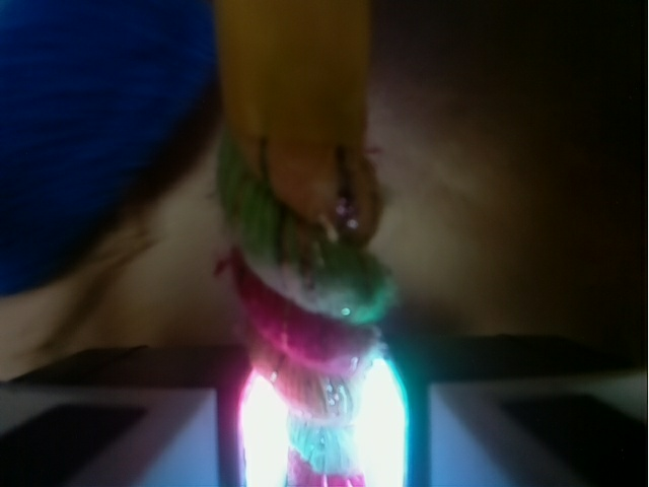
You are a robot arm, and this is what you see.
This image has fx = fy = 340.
Input: What is the depth value of point (47, 349)?
Output: 9.9 centimeters
Input: Judging from the image, how far is point (123, 293) from point (89, 306)?
Output: 1.1 centimeters
Input: Guess how far point (89, 306) is from the lens.
Output: 10.0 centimeters
Input: depth of point (185, 294)
Output: 10.2 centimeters
